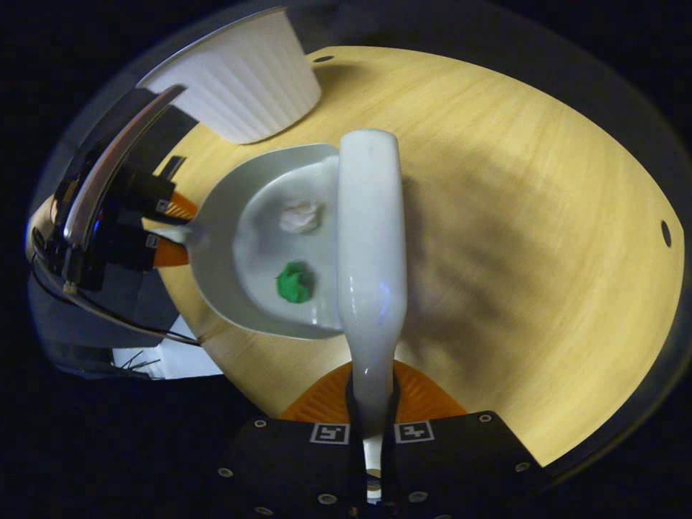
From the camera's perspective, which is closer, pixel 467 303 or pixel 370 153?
pixel 370 153

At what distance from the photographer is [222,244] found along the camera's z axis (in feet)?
0.703

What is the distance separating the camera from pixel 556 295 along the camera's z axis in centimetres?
14.6

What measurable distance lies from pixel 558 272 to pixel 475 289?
0.096m

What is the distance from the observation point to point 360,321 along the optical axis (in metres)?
0.099

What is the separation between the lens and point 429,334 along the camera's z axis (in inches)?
6.83

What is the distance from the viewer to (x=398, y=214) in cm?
10.5

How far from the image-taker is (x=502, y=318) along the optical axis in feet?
0.523

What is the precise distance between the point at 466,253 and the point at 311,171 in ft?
0.568

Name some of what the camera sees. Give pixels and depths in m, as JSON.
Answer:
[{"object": "broom", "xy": [370, 238], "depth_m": 0.101}, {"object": "pan", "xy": [239, 267], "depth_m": 0.220}]

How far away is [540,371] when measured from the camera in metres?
0.133

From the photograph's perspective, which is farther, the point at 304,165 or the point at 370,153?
the point at 304,165

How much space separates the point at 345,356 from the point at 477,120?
1.063 feet

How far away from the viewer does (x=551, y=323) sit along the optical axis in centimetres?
14.2

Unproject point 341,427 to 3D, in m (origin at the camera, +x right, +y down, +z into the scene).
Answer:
(-0.003, 0.070, 0.064)

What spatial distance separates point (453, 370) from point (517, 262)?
0.123 m

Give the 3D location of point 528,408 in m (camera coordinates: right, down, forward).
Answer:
(0.181, 0.171, 0.126)
